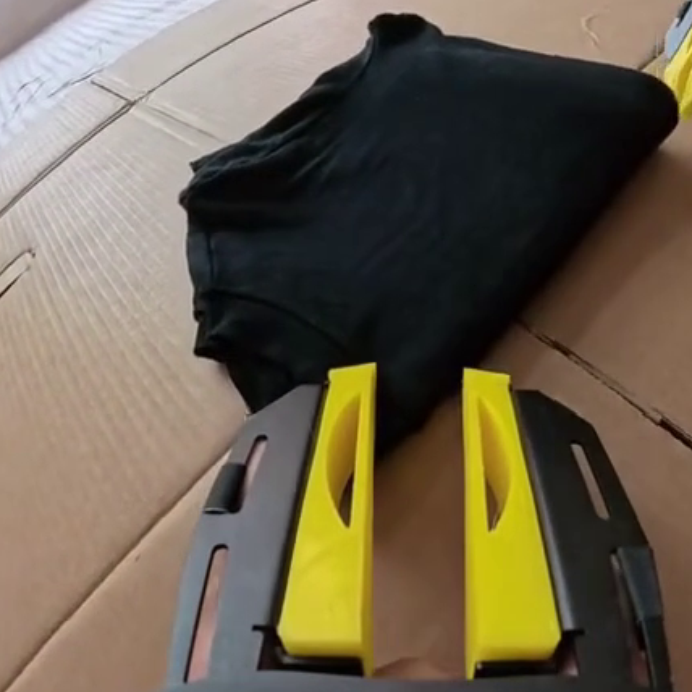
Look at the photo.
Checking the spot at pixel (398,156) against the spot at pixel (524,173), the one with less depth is the spot at pixel (524,173).
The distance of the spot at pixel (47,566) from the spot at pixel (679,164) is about 505 mm.
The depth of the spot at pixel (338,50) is 450 mm.
